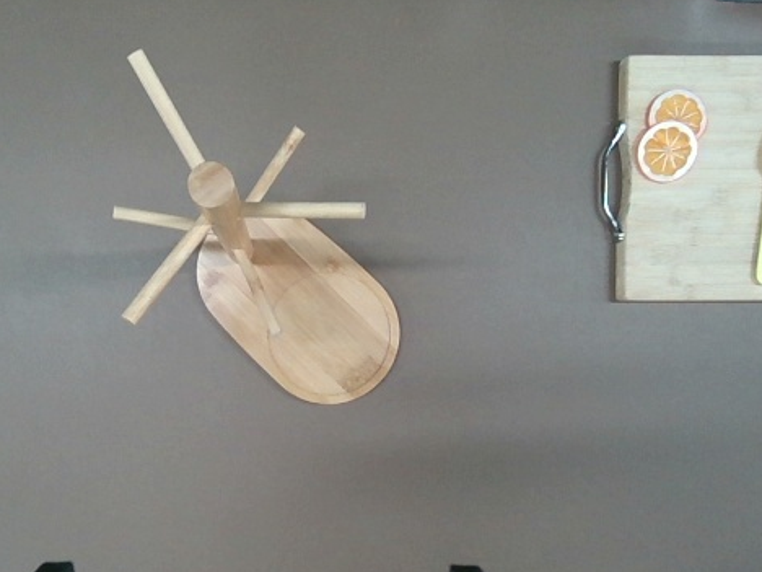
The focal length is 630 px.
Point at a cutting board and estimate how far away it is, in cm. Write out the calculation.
Position in the image: (692, 227)
Opposite edges: (716, 56), (716, 300)
Size in the image = 300 - 56 = 244 px
Real size ≈ 23.7 cm
Distance = focal length * real size / size in the image = 630 * 23.7 / 244 = 61.2 cm
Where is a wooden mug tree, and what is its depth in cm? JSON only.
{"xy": [287, 292], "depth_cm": 60.7}
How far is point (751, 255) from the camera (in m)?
0.622
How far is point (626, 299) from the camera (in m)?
0.623
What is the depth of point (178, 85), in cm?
60.3
